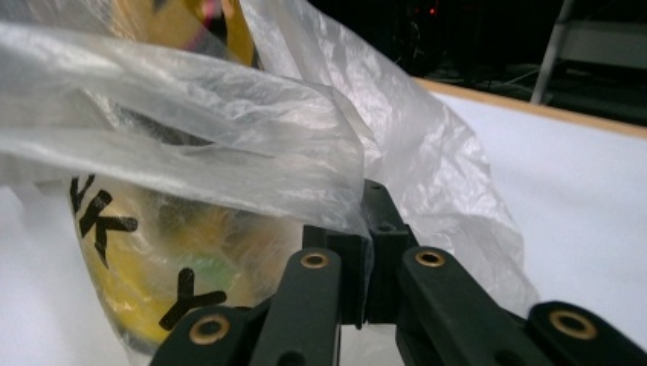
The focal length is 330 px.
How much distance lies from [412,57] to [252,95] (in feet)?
6.176

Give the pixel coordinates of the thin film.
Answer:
(189, 153)

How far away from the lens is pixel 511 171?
0.922 feet

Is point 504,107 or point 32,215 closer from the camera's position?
point 32,215

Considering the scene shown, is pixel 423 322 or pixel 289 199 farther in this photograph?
pixel 289 199

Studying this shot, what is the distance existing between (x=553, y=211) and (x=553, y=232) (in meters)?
0.022

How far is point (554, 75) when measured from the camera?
157.0 centimetres

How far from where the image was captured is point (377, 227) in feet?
0.278

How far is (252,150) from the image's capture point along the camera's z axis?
0.139m

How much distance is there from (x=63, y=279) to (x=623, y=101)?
204.6cm

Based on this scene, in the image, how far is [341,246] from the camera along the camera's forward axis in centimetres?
8.4

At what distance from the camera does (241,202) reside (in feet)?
0.332

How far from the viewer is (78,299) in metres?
0.231

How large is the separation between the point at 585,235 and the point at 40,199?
1.537 feet

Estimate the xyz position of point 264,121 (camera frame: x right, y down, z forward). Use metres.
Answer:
(-0.027, -0.029, 0.154)

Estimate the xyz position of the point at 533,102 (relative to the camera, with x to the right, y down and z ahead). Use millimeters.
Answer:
(961, -365, 1505)

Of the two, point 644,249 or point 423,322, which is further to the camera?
point 644,249

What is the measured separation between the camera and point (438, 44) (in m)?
1.883
